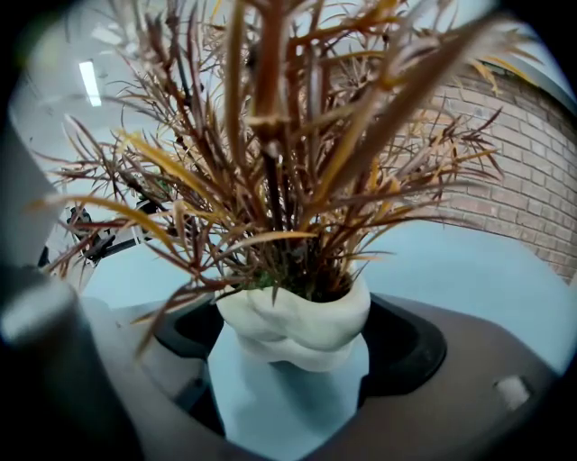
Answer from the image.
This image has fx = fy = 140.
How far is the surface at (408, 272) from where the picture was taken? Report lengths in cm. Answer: approx. 14.3 cm
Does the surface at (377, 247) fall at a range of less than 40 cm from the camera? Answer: yes
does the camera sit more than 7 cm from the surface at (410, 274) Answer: yes
